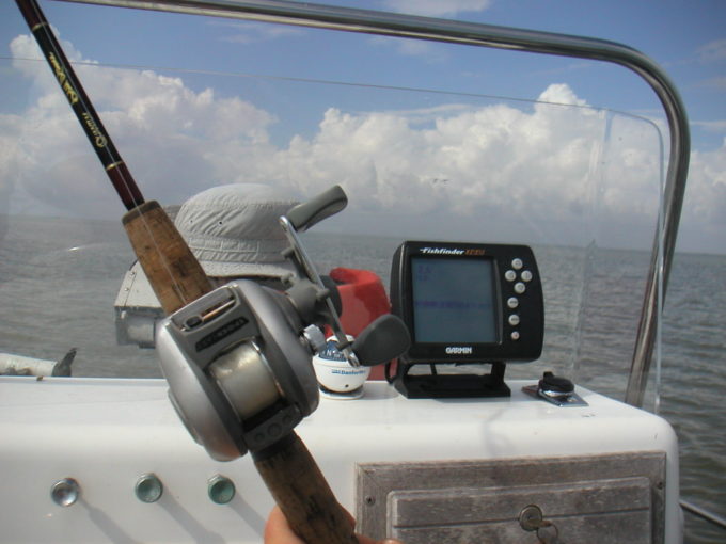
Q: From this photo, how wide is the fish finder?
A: 14.8 centimeters
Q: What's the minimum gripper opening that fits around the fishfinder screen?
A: 9.4 centimeters
